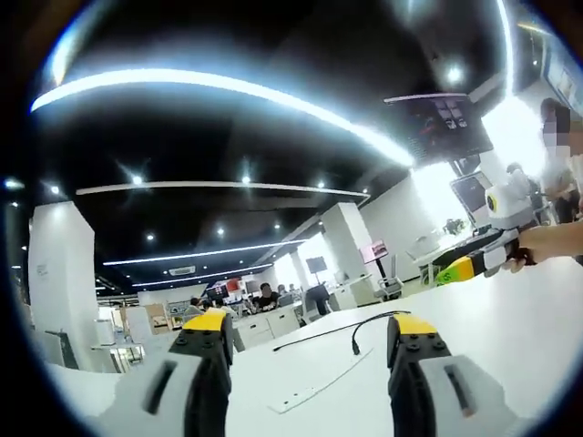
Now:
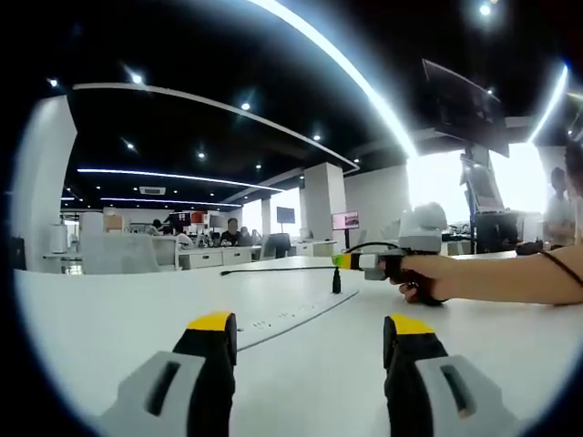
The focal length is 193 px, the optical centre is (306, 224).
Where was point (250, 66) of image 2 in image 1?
[236, 140]
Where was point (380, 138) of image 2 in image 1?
[378, 163]
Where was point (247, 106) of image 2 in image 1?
[247, 178]
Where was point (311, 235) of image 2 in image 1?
[345, 276]
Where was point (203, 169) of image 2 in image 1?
[225, 242]
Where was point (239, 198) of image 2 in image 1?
[268, 258]
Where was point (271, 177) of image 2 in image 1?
[292, 231]
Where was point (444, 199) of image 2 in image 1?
hidden
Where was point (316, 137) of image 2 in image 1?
[320, 183]
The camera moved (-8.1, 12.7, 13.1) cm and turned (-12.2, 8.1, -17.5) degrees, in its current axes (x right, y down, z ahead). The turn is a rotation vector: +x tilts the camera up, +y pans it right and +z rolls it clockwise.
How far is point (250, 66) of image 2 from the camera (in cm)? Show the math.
In image 1: (236, 140)
Lens distortion: too large to triangulate
Depth by eye ≈ 168.8 cm
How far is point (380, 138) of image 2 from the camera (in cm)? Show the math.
In image 1: (378, 163)
Lens distortion: too large to triangulate
Depth by eye ≈ 356.6 cm
